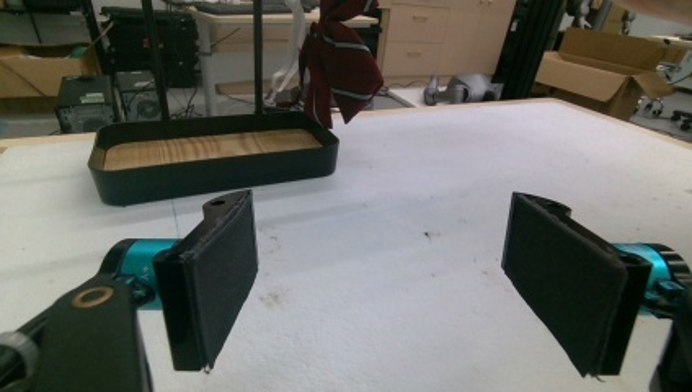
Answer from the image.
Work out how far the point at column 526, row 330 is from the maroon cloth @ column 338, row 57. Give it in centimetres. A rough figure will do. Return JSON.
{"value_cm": 25}
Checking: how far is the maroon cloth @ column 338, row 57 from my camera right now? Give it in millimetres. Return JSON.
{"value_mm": 312}
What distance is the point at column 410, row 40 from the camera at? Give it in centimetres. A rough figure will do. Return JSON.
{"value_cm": 274}
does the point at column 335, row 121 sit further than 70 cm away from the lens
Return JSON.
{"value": false}
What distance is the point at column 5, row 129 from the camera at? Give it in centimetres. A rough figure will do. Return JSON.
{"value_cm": 183}
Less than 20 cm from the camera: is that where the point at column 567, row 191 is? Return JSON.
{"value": false}
